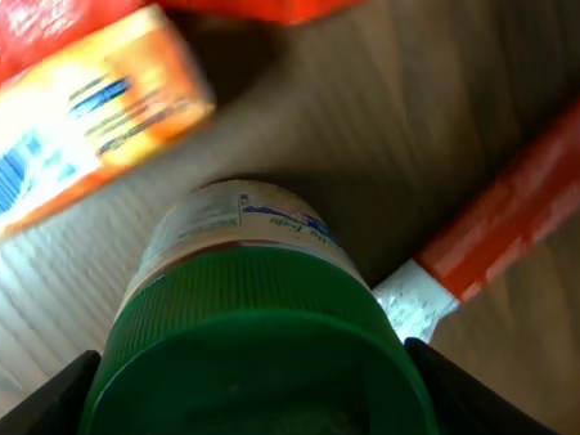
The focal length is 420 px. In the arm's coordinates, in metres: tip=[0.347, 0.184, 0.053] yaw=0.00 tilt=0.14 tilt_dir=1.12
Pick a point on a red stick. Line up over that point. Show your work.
Red stick: at (533, 167)
Spot straight below the gripper: (243, 382)
Error right in the image ~ 0.098 m
Error up in the image ~ 0.040 m
Image right, in the arm's axes = (cos(yaw), sin(yaw)) = (cos(0.00), sin(0.00)) = (1.000, 0.000)
Image up, in the arm's axes = (-sin(yaw), cos(yaw)) = (0.000, 1.000)
Move = error right * image right + error up * image up = 0.098 * (1.000, 0.000) + 0.040 * (0.000, 1.000) = (0.098, 0.040) m
Target = tip + move = (0.347, 0.184) + (0.098, 0.040) = (0.445, 0.224) m
Length of the move = sqrt(0.098**2 + 0.040**2) = 0.106 m
Lined up before the move (within 0.02 m)? 0.106 >= 0.02, so no
